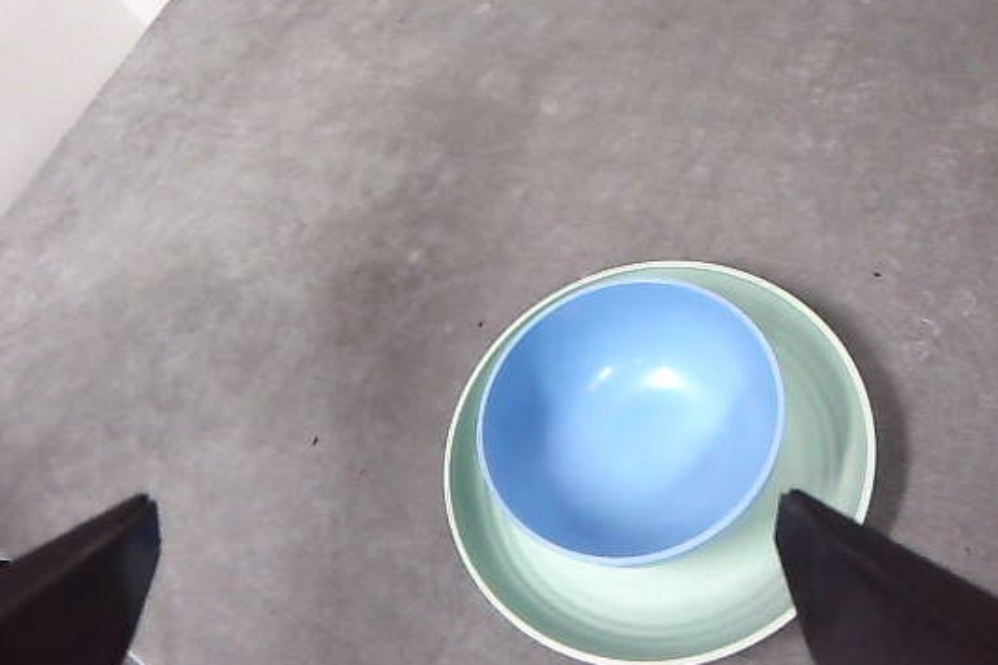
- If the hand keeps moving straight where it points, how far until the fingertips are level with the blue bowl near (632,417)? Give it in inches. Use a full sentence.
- The along-axis distance from the fingertips to the blue bowl near (632,417) works out to 10.9 inches.
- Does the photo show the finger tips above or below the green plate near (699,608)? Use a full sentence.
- In the photo, the finger tips are above the green plate near (699,608).
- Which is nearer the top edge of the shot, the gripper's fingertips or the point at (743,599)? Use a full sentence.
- The gripper's fingertips are nearer the top of the shot than the point at (743,599).
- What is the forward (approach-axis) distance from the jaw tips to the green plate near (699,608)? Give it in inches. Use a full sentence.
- For the fingertips to be even with the green plate near (699,608), the arm must advance 7.6 inches.
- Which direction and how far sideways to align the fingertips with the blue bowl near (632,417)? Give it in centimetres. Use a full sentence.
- Seen from the wrist camera, the blue bowl near (632,417) is offset from the fingertips by 8.4 centimetres to the right.
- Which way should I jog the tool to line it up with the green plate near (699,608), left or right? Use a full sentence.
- The green plate near (699,608) lies to the gripper's right.
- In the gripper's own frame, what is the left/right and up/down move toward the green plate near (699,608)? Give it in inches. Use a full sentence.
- To center the green plate near (699,608) on the tool axis, the gripper moves 3.9 inches to the right and 7.0 inches down.
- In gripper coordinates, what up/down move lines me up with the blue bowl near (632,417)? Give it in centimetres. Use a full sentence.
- The TCP, moving up or down in the gripper's own frame to center on the blue bowl near (632,417), needs to go 13.0 centimetres down.
